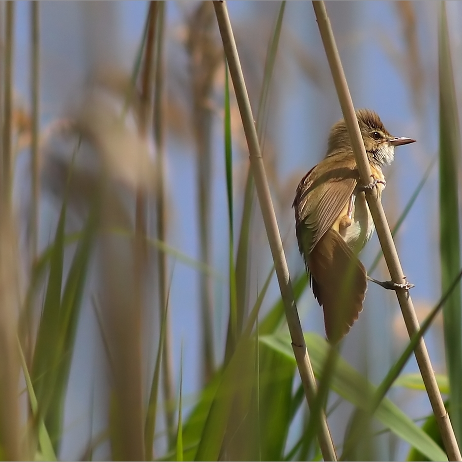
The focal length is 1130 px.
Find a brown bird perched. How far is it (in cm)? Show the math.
Pixel: (341, 221)
Edge pixels: (329, 340), (358, 111)
Apparent span = sqrt((358 - 329)**2 + (340 - 111)**2) = 231 px
Real span ~ 15.5 cm
Depth = focal length * real span / apparent span = 1130 * 15.5 / 231 = 75.8 cm
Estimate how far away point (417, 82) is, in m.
0.85
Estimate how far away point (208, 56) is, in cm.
88.8
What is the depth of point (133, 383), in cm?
48.0
